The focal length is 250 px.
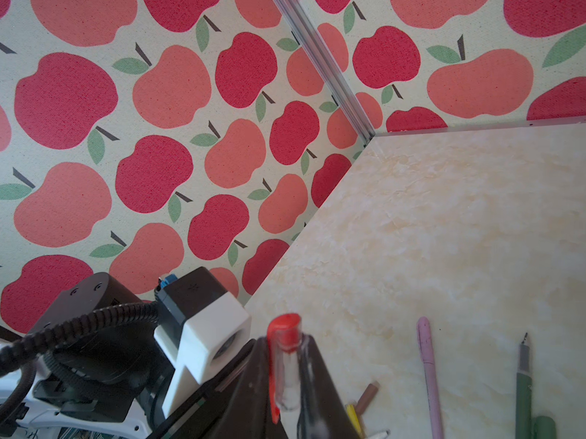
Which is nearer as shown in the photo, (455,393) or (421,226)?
(455,393)

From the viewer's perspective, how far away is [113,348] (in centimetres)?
17.5

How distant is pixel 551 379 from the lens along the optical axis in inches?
10.78

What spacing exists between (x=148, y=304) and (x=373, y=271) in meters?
0.42

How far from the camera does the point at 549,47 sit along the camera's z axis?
0.39 m

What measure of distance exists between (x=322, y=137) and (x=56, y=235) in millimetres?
717

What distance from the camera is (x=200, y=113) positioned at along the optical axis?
1.950ft

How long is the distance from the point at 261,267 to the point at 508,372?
0.58 metres

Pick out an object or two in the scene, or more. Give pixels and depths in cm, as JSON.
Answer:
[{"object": "red cap", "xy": [284, 338], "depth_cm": 8.7}]

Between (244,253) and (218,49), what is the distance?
20.10 inches

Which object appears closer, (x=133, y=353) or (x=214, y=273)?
(x=133, y=353)

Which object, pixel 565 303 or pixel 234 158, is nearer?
pixel 565 303

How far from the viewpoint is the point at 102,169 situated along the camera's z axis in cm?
52.7

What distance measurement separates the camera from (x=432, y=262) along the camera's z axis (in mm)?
425

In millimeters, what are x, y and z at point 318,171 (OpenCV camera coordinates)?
(81, -149, 794)

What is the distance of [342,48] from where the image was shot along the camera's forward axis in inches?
25.56

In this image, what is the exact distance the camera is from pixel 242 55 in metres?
0.61

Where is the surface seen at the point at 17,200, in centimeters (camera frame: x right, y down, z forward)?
(-55.8, -3.6, 47.6)
